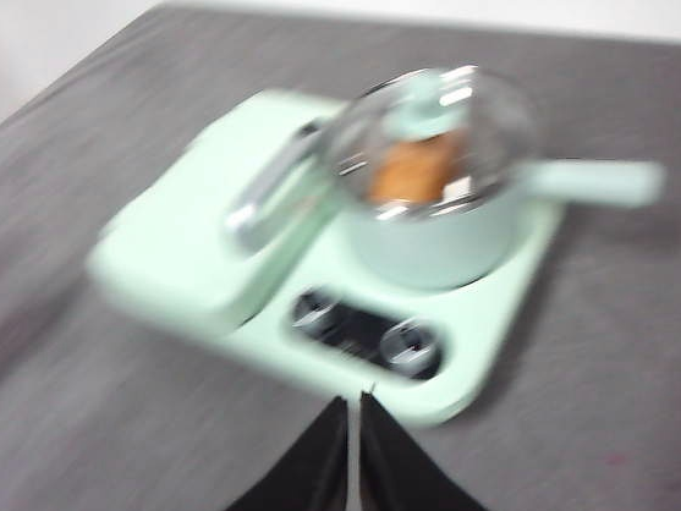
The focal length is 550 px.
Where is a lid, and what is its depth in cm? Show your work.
Pixel: (429, 143)
Edge pixels: (324, 159), (534, 125)
Size in the image = √((534 − 324)² + (159 − 125)²) = 213 px
Physical size ≈ 15.3 cm
Depth = focal length × physical size ÷ size in the image = 550 × 15.3 ÷ 213 = 39.5 cm
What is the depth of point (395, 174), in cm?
40.7
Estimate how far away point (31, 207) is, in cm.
69.2
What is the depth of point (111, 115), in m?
0.797
